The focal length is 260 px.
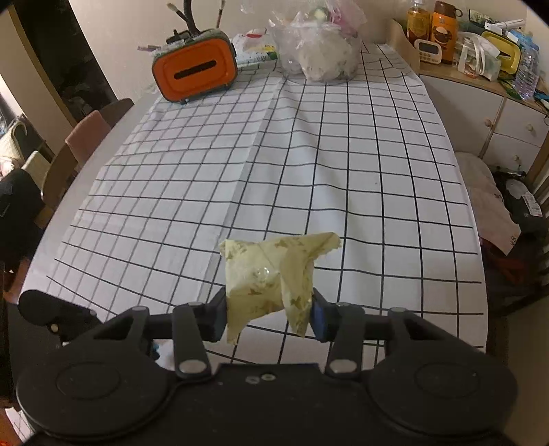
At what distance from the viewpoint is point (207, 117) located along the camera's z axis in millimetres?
484

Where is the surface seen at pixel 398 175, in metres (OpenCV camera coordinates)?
(0.181, -0.082, 0.322)

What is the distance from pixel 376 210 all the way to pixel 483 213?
0.504m

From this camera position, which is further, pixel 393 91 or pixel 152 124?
pixel 152 124

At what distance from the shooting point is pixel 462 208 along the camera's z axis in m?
0.274

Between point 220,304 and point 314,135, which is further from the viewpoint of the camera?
point 314,135

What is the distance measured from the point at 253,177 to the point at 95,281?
0.290 metres

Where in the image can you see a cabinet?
(487, 113)

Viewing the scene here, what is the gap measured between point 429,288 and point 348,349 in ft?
0.756

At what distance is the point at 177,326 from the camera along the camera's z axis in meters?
0.076

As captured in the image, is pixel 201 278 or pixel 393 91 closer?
pixel 201 278

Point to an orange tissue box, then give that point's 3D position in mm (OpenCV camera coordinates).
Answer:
(196, 70), at (-168, -368, 475)

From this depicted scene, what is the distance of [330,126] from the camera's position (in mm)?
400

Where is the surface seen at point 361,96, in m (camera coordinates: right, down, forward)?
(0.184, -0.278, 0.441)

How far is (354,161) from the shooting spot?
1.144 feet

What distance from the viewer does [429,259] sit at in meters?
0.252

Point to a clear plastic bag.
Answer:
[319, 51]

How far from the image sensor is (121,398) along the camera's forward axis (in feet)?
0.129

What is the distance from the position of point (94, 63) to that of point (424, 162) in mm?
3196

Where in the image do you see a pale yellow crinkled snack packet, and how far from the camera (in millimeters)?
(271, 278), 119 millimeters

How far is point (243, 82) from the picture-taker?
54.8 cm
